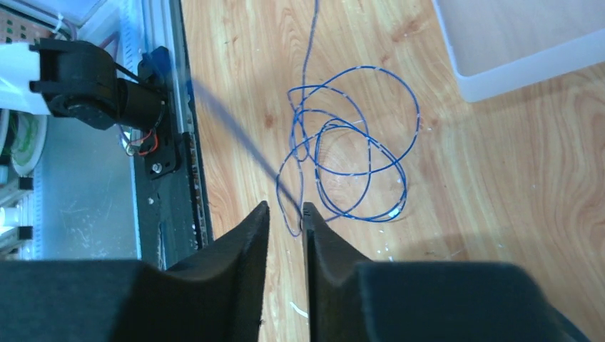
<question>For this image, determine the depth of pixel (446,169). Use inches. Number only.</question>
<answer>9.9</answer>
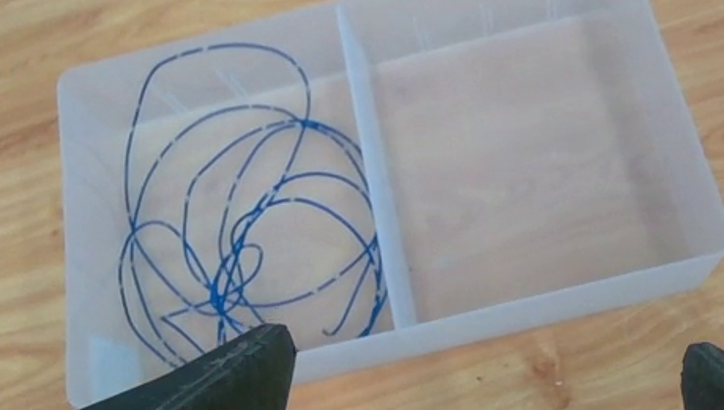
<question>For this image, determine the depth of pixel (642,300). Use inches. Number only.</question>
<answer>12.0</answer>
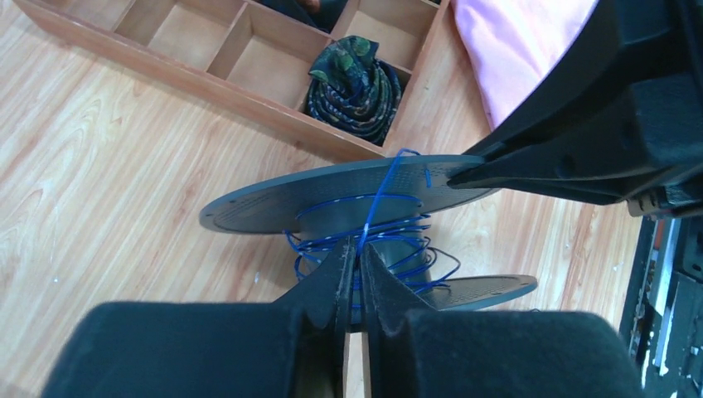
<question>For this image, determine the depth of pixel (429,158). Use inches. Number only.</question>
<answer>6.3</answer>
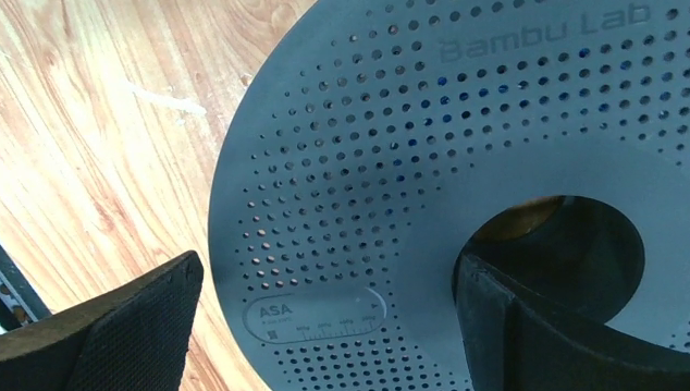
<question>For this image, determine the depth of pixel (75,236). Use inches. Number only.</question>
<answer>8.6</answer>
